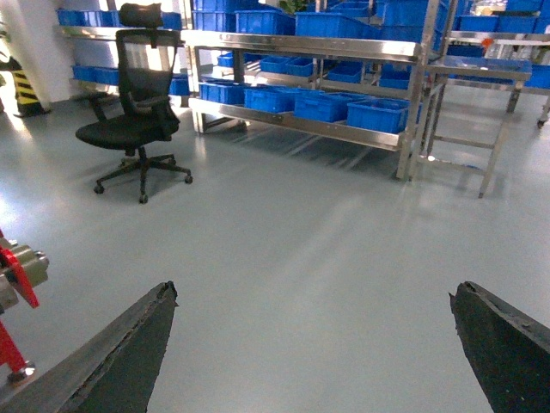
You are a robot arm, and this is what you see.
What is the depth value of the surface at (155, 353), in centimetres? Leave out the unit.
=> 8.7
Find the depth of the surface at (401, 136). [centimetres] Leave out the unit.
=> 226.0
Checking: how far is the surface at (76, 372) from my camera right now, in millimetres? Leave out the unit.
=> 65
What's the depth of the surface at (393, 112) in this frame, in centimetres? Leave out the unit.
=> 218.6
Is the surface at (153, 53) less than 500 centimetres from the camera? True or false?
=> true
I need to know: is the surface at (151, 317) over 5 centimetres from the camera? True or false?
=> true
